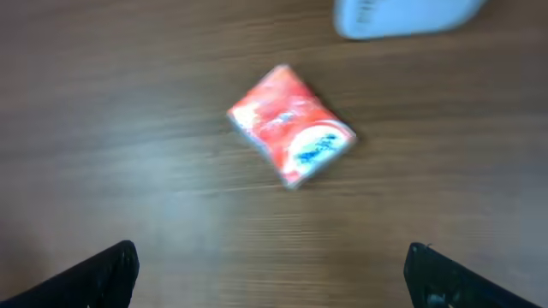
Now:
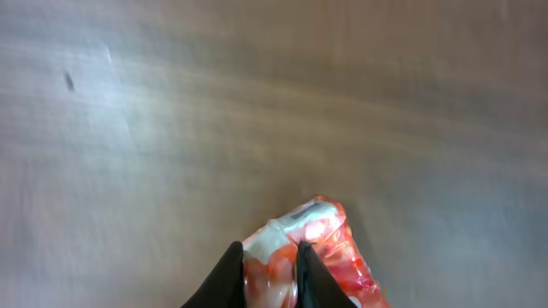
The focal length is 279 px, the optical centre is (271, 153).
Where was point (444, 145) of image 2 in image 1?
[433, 146]
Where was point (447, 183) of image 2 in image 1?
[442, 168]
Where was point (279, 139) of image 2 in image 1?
[335, 165]
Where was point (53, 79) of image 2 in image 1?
[211, 160]
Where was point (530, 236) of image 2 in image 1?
[510, 190]
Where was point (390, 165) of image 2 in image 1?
[403, 165]
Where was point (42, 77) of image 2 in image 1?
[206, 160]
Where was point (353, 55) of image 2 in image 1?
[364, 111]
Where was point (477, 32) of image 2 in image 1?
[431, 82]
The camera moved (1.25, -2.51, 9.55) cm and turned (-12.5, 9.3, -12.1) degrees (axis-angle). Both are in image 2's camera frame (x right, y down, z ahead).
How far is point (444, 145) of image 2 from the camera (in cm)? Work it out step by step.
In image 1: (433, 146)
Lens distortion: small
With the camera's turn undone = (433, 146) rotated by (12.5, -9.3, 12.1) degrees = (384, 115)
Disparity in x = 384 - 444 = -60 px
Pixels from centre = 384 - 271 = 113 px
Depth = (focal length * move right - pixels from centre * move ahead) / disparity = (279 * 1.25 - 113 * 9.55) / (-60) = (348.75 - 1079.15) / (-60) = -730.4 / (-60) = 12.2 cm
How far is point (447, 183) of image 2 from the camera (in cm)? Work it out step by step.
In image 1: (442, 168)
Lens distortion: small
With the camera's turn undone = (442, 168) rotated by (12.5, -9.3, 12.1) degrees = (385, 137)
Disparity in x = 385 - 447 = -62 px
Pixels from centre = 385 - 271 = 114 px
Depth = (focal length * move right - pixels from centre * move ahead) / disparity = (279 * 1.25 - 114 * 9.55) / (-62) = (348.75 - 1088.7) / (-62) = -739.95 / (-62) = 11.9 cm
